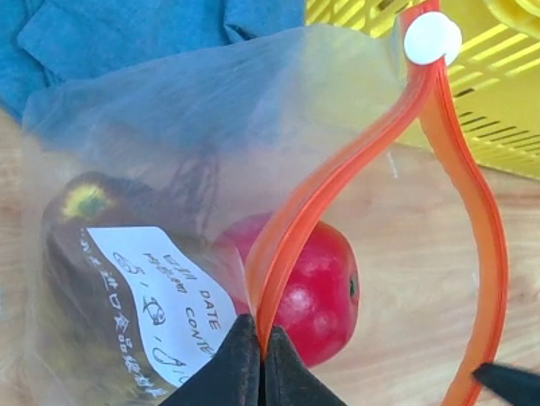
Which is closer to the hand's fingertips, the white label located at column 185, row 312 or the red fruit?
(A) the white label
(B) the red fruit
=> A
